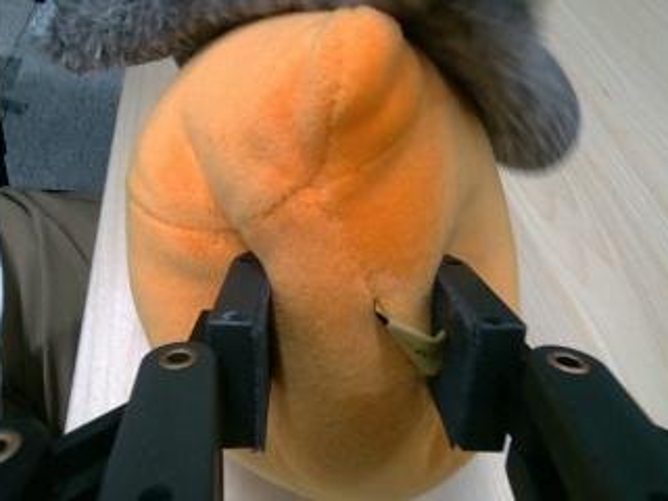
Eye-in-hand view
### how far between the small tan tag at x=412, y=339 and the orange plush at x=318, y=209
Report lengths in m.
Approximately 0.029 metres.

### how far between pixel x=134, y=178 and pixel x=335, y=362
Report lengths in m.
Approximately 0.054 metres.

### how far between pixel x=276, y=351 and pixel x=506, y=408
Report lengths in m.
Approximately 0.042 metres.

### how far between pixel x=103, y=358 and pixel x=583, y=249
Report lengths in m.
Approximately 0.243 metres.

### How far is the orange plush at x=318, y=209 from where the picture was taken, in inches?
Approximately 3.1 inches.

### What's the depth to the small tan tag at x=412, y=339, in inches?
Approximately 3.3 inches.

